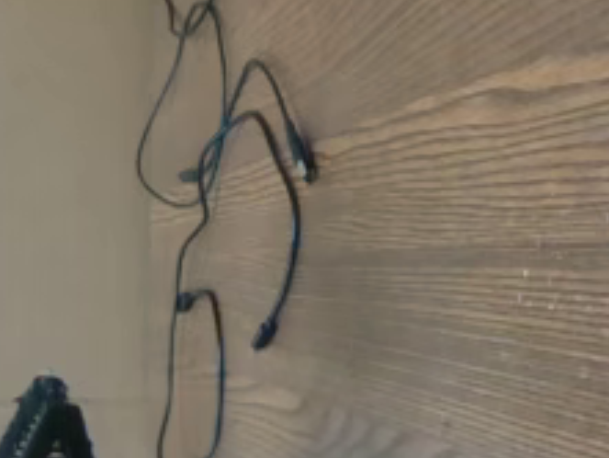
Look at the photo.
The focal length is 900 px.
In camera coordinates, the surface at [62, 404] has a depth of 15.4 inches.
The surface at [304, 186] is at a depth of 23.3 inches.
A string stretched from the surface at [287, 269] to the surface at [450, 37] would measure 9.4 inches.
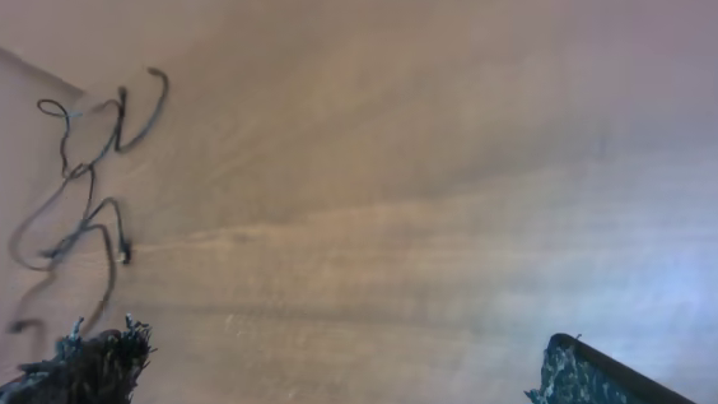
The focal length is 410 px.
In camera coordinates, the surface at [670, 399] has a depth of 2.6 inches.
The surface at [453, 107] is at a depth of 11.3 inches.
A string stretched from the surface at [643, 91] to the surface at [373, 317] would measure 7.9 inches.
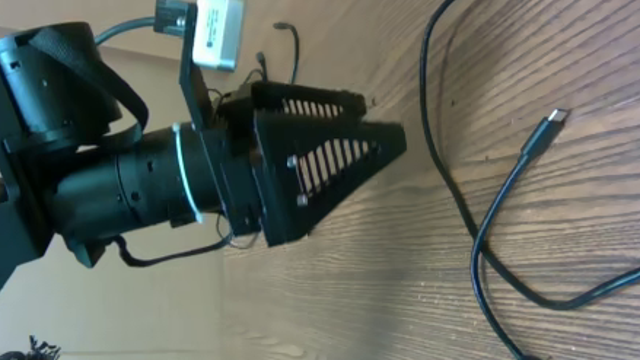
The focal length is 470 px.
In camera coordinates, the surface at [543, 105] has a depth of 11.1 inches.
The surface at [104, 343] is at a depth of 33.6 inches.
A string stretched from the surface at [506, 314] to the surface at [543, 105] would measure 4.9 inches.
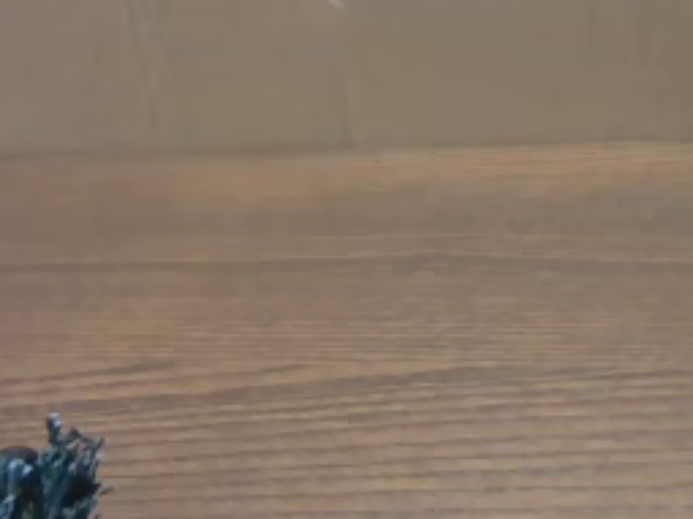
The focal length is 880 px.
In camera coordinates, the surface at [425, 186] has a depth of 23.2 inches.
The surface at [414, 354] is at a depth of 17.0 inches.
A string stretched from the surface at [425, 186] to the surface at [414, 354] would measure 7.2 inches.
